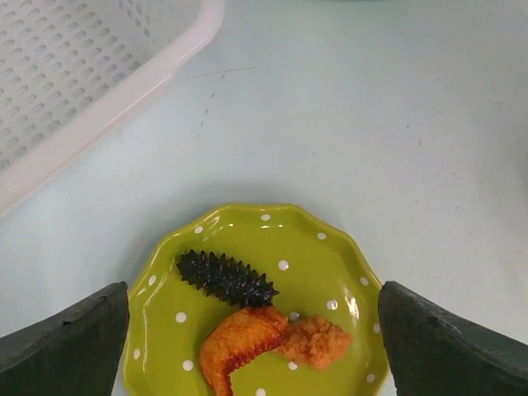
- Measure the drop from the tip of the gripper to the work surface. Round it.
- 18 cm
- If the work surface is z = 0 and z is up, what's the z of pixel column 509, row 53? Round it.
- 0 cm
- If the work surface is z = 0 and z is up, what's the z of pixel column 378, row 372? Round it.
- 2 cm
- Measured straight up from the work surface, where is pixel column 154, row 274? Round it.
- 2 cm
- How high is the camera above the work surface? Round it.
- 33 cm
